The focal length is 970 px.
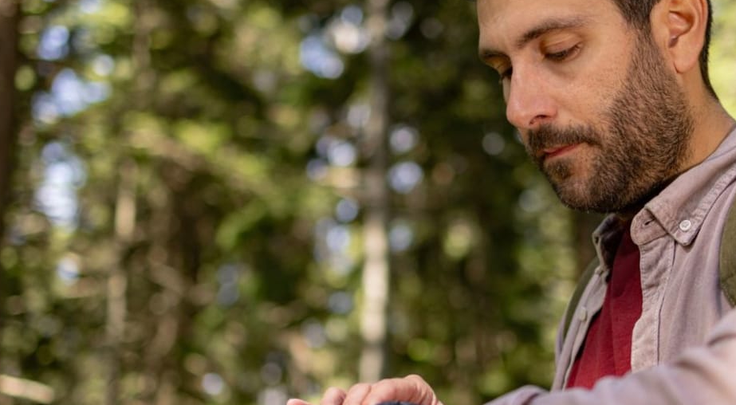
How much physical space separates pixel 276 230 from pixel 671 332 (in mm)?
13352

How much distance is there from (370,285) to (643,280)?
10709 millimetres

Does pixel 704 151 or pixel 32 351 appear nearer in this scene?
pixel 704 151

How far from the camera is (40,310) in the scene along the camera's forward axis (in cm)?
1477

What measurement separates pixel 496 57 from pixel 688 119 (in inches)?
17.0

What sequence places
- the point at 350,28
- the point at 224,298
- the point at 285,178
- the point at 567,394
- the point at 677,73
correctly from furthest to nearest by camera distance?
the point at 224,298, the point at 350,28, the point at 285,178, the point at 677,73, the point at 567,394

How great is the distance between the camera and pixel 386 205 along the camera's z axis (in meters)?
12.9

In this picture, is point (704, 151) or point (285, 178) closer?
point (704, 151)

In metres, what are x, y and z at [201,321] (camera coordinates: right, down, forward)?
(-3.25, 2.33, 18.77)

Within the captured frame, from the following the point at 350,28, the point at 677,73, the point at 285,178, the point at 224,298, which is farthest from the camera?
the point at 224,298

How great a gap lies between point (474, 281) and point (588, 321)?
1386cm

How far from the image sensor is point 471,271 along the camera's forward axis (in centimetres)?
1619

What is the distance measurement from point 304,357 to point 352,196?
514 centimetres

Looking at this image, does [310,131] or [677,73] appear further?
[310,131]

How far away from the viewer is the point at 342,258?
69.4 feet

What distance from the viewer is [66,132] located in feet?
33.2

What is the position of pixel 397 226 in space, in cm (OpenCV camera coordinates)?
(53, 42, 1728)

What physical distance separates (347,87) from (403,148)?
65.1 inches

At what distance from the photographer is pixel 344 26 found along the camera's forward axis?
16.7 metres

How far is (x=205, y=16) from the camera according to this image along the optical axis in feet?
54.8

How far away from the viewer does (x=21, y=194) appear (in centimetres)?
1069

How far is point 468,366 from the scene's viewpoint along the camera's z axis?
53.7 ft

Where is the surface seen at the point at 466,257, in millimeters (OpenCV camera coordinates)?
(1663, 921, 16235)
